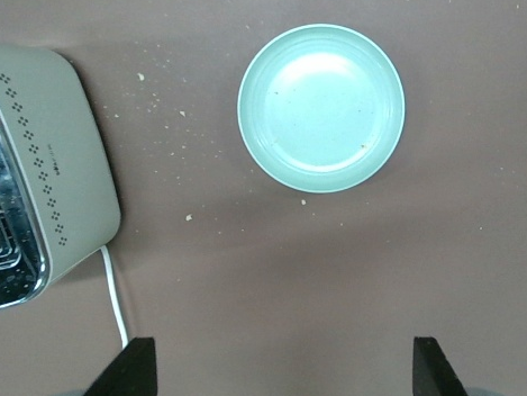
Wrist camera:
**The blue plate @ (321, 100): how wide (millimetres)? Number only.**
199

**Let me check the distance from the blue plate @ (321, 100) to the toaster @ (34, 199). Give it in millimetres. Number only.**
320

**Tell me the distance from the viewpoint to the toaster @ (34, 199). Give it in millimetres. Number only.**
391

